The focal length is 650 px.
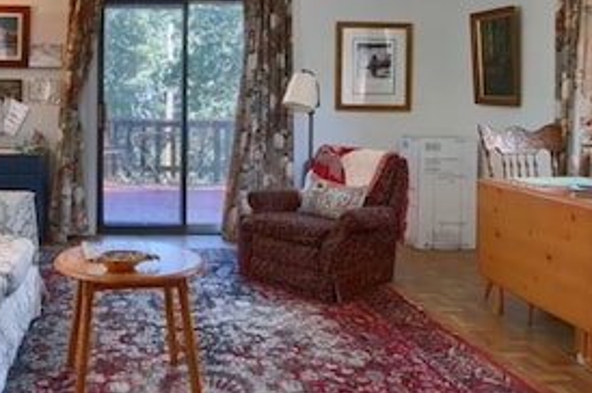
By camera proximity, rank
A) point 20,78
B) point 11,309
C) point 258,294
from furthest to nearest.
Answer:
point 20,78 > point 258,294 > point 11,309

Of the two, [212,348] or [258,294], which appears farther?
[258,294]

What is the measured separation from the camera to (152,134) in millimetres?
5427

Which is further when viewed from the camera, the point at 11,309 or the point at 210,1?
the point at 210,1

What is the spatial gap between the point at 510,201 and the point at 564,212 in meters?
0.46

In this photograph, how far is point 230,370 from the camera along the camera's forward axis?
2.95 m

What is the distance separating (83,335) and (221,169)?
3.34 m

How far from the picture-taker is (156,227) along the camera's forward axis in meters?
5.53

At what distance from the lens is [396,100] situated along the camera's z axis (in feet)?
19.4

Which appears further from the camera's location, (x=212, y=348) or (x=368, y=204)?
(x=368, y=204)

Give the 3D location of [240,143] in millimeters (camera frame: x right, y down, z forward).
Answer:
(-470, -440, 5374)

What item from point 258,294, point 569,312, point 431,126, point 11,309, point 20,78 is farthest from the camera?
point 431,126

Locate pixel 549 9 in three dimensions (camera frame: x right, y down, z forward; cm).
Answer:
(166, -129, 477)

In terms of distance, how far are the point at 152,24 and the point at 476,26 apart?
2622 millimetres

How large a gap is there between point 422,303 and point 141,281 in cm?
217

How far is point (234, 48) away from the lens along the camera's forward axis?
18.1ft

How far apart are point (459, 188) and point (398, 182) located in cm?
150

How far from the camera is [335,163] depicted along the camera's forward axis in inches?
180

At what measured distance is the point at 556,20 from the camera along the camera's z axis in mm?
4591

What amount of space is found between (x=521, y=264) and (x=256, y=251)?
4.87 feet

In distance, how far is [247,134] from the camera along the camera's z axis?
17.6ft

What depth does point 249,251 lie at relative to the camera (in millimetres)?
4321

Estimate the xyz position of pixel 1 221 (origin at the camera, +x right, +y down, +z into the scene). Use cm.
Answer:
(-161, 15, 336)
